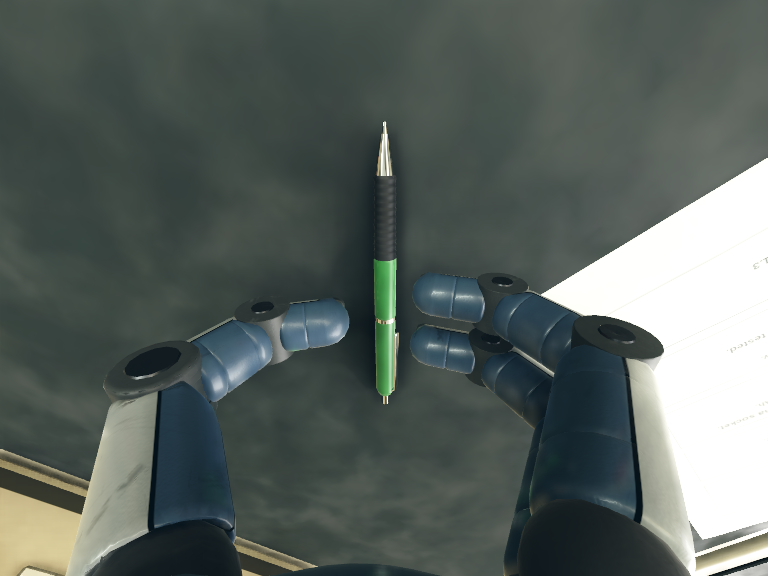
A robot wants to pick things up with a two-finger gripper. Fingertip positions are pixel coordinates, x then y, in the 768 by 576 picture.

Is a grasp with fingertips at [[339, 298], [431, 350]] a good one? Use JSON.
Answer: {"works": true}

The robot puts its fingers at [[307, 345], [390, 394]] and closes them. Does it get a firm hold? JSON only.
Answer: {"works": false, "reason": "slips"}

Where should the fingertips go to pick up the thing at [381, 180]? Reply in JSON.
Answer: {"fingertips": [[352, 283], [417, 281]]}

